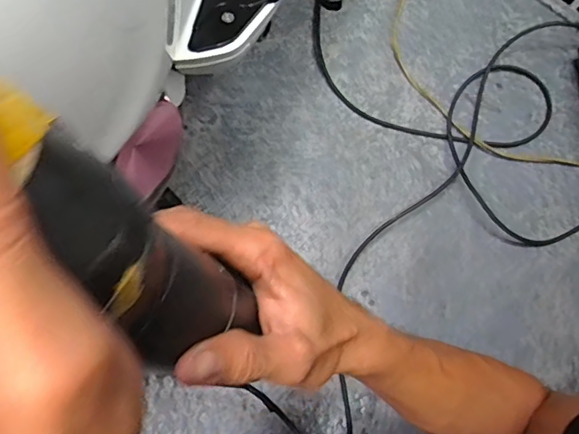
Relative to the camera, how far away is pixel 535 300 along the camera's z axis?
28.46 inches

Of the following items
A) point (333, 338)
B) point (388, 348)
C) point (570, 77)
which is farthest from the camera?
point (570, 77)

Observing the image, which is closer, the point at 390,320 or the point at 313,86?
the point at 390,320

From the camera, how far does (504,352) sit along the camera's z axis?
697 millimetres

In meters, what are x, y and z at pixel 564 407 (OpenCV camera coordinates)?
(0.212, 0.147, 0.369)

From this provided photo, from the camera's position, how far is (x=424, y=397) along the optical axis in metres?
0.34

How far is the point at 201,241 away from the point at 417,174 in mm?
595

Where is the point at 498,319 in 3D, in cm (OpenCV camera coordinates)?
(30.8, 15.1, 71.3)

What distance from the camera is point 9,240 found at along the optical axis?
9.4cm

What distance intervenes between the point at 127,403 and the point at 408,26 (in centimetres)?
85.0

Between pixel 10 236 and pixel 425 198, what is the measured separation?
0.74m

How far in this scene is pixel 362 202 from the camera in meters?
0.78

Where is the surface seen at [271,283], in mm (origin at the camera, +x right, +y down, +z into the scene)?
(-9, 34, 256)

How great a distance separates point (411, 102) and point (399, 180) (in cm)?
13.6

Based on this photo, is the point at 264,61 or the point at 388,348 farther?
the point at 264,61

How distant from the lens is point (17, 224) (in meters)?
0.10

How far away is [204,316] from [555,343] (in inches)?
24.85

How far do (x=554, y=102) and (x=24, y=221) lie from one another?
0.88 metres

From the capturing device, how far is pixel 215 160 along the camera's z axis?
0.81 metres

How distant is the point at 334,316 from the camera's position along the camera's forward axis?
0.913 feet

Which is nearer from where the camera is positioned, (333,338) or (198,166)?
(333,338)

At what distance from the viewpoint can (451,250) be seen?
2.425 feet

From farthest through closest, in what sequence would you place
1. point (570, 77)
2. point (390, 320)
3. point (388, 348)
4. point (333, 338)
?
point (570, 77) > point (390, 320) > point (388, 348) > point (333, 338)
